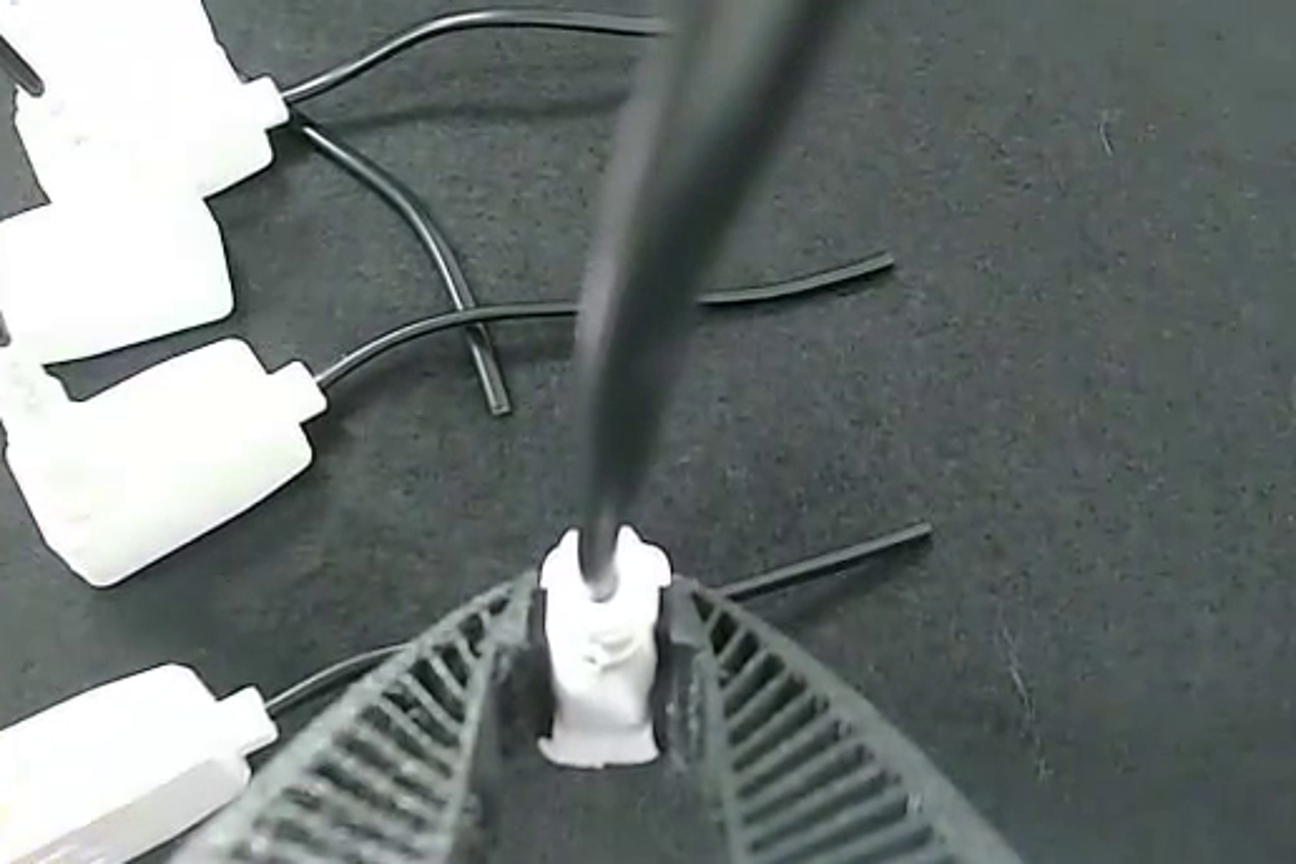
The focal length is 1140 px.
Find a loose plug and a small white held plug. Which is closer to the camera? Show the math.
Loose plug: pixel (66, 797), depth ≈ 17.4 cm
Small white held plug: pixel (599, 674), depth ≈ 12.0 cm
Depths: 12.0 < 17.4
Closer to the camera: small white held plug
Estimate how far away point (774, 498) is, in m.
0.23
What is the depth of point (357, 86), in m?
0.29
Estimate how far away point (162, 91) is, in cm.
25.7
